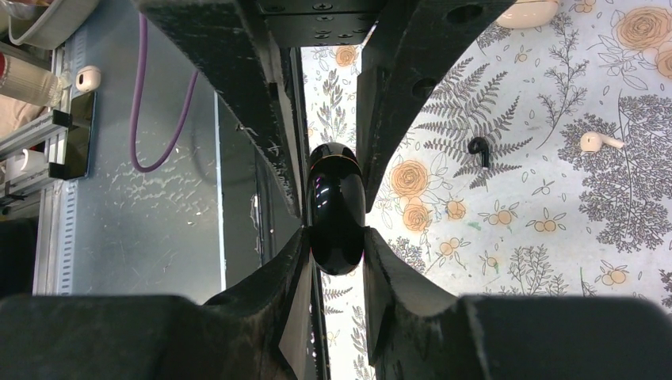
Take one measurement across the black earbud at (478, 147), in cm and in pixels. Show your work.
Physical size ≈ 2.4 cm
Opposite edges: (472, 140), (489, 159)
Apparent size = √((489 - 472)² + (159 - 140)²) = 25 px
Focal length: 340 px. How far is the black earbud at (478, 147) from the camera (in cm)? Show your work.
Depth = focal length · physical size / apparent size = 340 · 2.4 / 25 = 32.6 cm
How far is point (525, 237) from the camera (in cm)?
30.5
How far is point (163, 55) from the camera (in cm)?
56.5
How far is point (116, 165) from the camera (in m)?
0.575
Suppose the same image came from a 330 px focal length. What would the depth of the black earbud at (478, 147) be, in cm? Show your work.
Depth = focal length · physical size / apparent size = 330 · 2.4 / 25 = 31.7 cm
